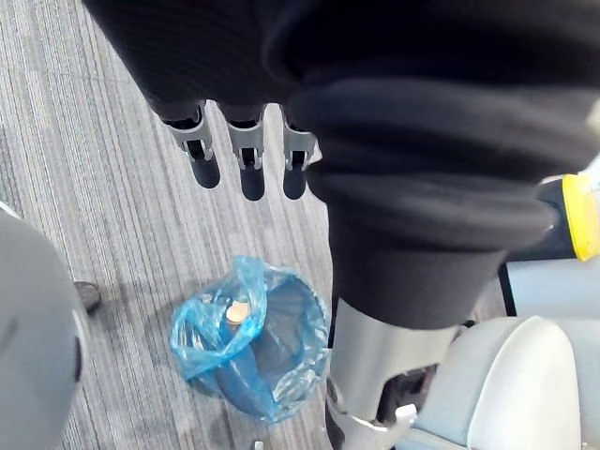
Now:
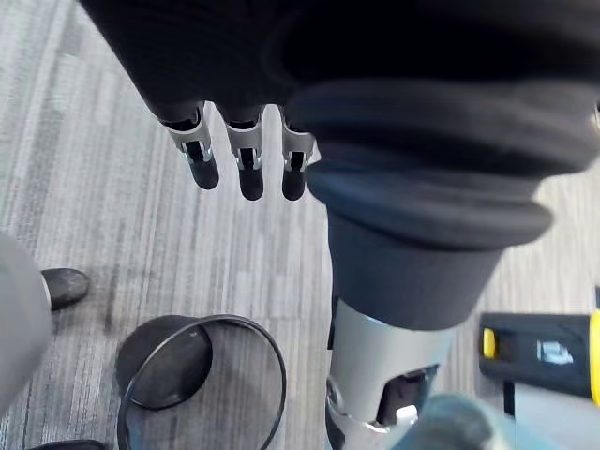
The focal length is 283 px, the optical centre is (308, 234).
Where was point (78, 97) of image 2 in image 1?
[11, 107]
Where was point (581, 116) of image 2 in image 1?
on the gripper
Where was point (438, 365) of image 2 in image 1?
on the gripper
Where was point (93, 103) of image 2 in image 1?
[28, 108]
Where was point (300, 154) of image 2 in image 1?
on the gripper
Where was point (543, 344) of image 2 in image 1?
hidden
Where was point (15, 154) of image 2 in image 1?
out of view
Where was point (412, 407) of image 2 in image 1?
on the gripper
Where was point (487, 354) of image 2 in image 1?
hidden
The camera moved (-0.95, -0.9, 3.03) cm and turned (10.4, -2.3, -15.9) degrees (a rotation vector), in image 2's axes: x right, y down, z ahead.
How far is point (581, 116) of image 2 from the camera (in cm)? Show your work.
Same point in image 1: it moves with the camera, so can't triangulate
Depth by eye ≈ 5.0 cm
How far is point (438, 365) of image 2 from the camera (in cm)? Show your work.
Same point in image 1: it moves with the camera, so can't triangulate
Depth by eye ≈ 6.4 cm
